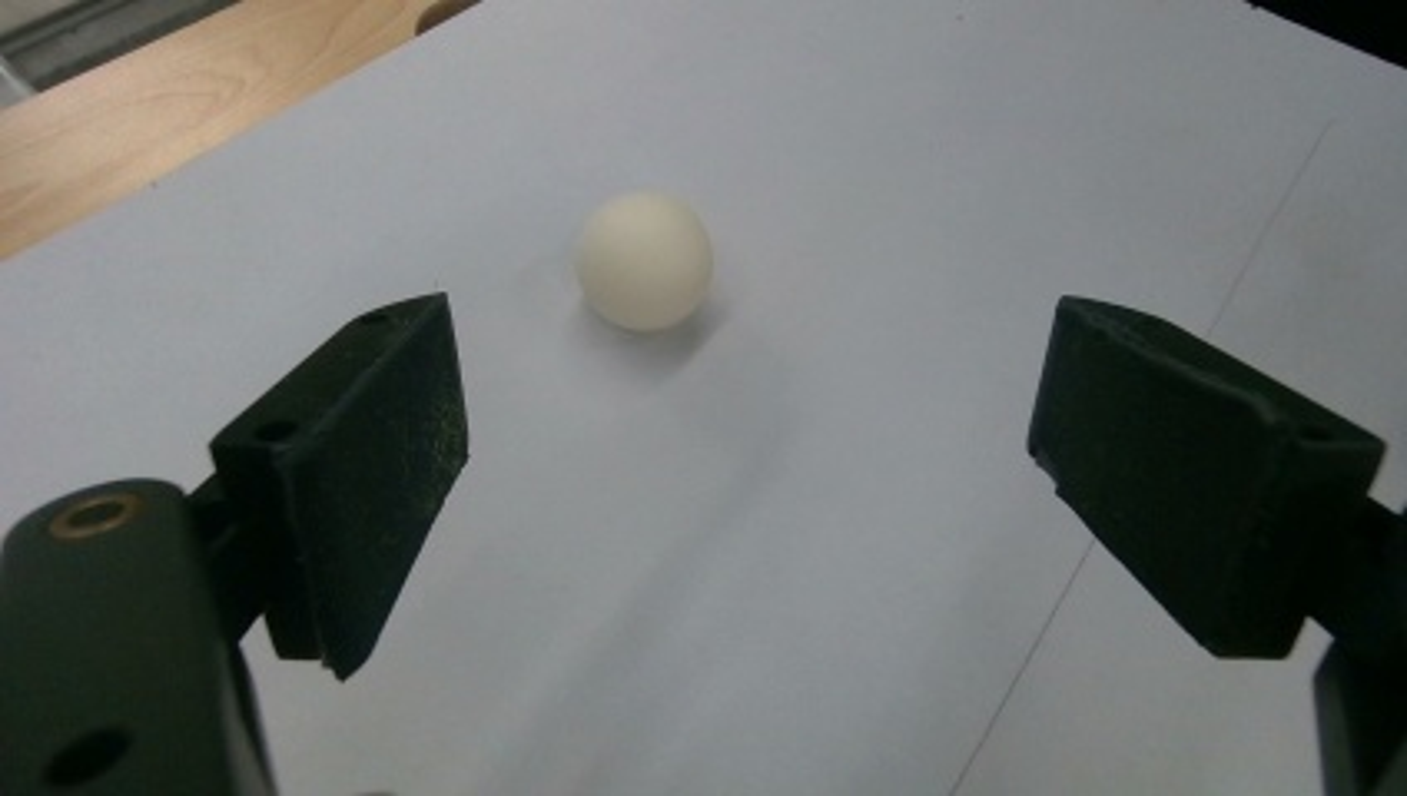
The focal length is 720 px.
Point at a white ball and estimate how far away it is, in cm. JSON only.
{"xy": [642, 250], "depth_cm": 19.4}
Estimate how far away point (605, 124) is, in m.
0.266
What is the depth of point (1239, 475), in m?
0.071
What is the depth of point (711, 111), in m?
0.274
